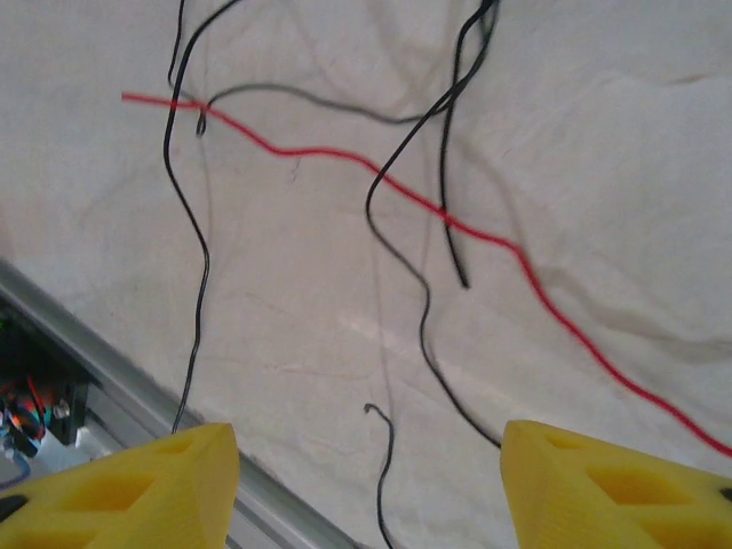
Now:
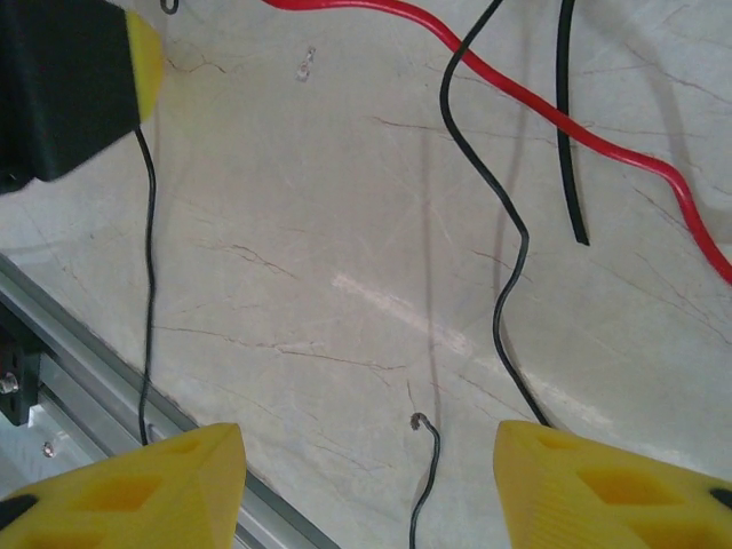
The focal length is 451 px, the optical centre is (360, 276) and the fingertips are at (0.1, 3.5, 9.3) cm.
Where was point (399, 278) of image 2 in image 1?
[360, 314]
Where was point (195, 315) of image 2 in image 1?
[217, 346]
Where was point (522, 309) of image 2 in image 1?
[438, 332]
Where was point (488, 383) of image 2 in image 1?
[421, 384]
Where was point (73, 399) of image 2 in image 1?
[114, 420]
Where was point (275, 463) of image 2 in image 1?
[278, 458]
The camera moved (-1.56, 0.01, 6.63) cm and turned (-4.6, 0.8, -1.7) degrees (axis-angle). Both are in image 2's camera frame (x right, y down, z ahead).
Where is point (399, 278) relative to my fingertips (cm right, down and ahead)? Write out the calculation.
In image 1: (360, 314)
Lens distortion: small
Corrected for the turn = (360, 314) rotated by (4.6, -0.8, 1.7) degrees = (353, 278)
Disparity in x = 353 - 399 = -46 px
Pixels from centre = 353 - 360 = -7 px
Depth = (focal length * move right - pixels from centre * move ahead) / disparity = (451 * (-1.56) - (-7) * 6.63) / (-46) = (-703.56 - (-46.41)) / (-46) = -657.15 / (-46) = 14.3 cm
Right of the camera = (x - centre x) * depth / focal length = (399 - 360) * 14.3 / 451 = 1.2 cm
Down from the camera = (y - centre y) * depth / focal length = (278 - 276) * 14.3 / 451 = 0.1 cm
From the fingertips = (right, down, depth) - fingertips = (1.2, 0.1, 14.3) - (0.1, 3.5, 9.3) = (1.1, -3.4, 5.0) cm
Is that point where the fingertips would close? no
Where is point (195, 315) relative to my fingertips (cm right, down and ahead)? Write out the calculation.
In image 1: (217, 346)
Lens distortion: small
Corrected for the turn = (217, 346) rotated by (4.6, -0.8, 1.7) degrees = (210, 305)
Disparity in x = 210 - 195 = 15 px
Pixels from centre = 210 - 360 = -150 px
Depth = (focal length * move right - pixels from centre * move ahead) / disparity = (451 * (-1.56) - (-150) * 6.63) / 15 = (-703.56 - (-994.5)) / 15 = 290.94 / 15 = 19.4 cm
Right of the camera = (x - centre x) * depth / focal length = (195 - 360) * 19.4 / 451 = -7.1 cm
Down from the camera = (y - centre y) * depth / focal length = (315 - 276) * 19.4 / 451 = 1.7 cm
From the fingertips = (right, down, depth) - fingertips = (-7.1, 1.7, 19.4) - (0.1, 3.5, 9.3) = (-7.2, -1.8, 10.1) cm
Is that point where the fingertips would close? no
